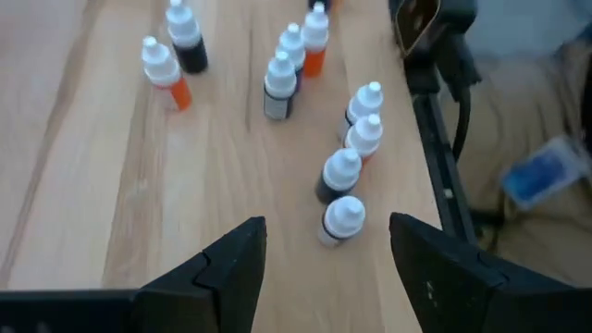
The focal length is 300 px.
Not the length, the width: how wide is the white cap near (161, 65)?
Answer: 1.8 cm
Need depth of the white cap near (161, 65) from the camera.
A) 3.7 cm B) 6.2 cm C) 10.1 cm D) 16.7 cm
Answer: D
